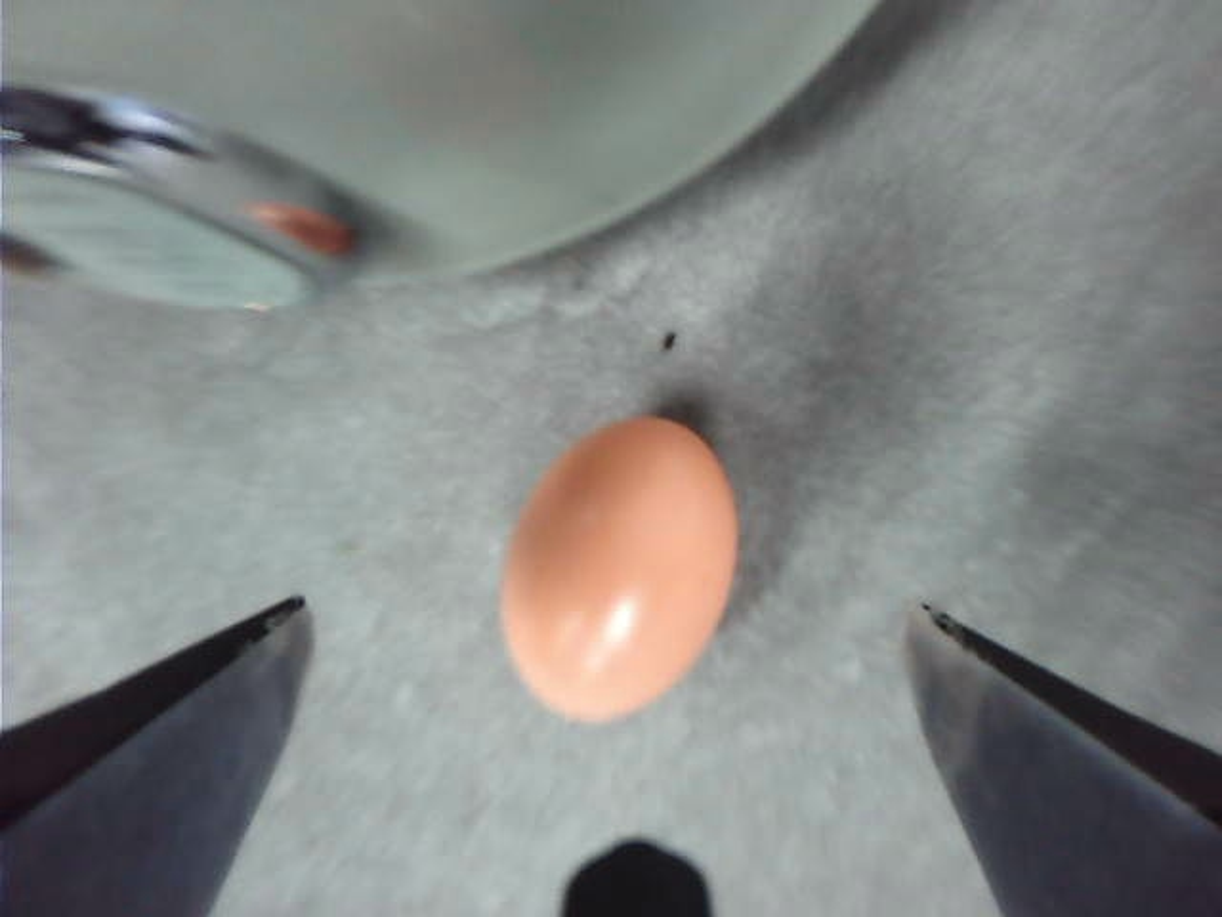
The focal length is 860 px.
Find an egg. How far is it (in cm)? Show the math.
Pixel: (623, 566)
Edge pixels: (545, 703), (694, 432)
Size in the image = √((694 - 545)² + (703 - 432)²) = 309 px
Physical size ≈ 5.7 cm
Distance from the camera = focal length · physical size / size in the image = 860 · 5.7 / 309 = 15.9 cm
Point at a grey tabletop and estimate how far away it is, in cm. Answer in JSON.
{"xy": [995, 346], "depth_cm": 17.1}
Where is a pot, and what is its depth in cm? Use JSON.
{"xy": [573, 117], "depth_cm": 10.9}
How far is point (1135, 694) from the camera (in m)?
0.17
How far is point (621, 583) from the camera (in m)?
0.15
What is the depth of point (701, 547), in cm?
15.1
